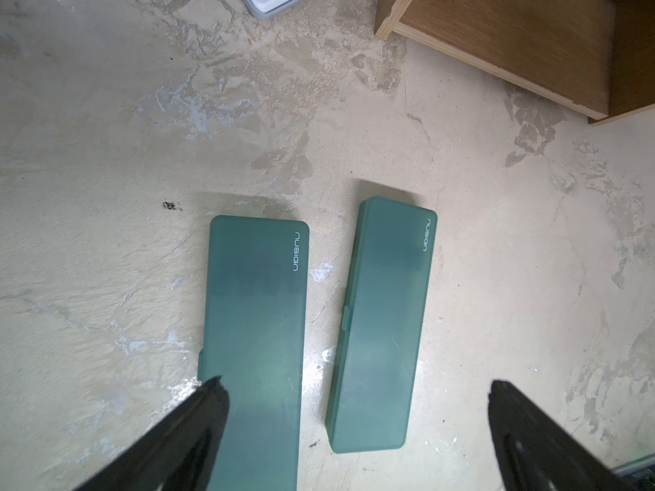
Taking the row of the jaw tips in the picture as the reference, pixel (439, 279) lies above it.
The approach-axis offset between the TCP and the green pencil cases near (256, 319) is 86mm.
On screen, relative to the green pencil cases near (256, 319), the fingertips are lower.
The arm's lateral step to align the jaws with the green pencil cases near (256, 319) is 73mm left.
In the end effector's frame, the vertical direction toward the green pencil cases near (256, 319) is down.
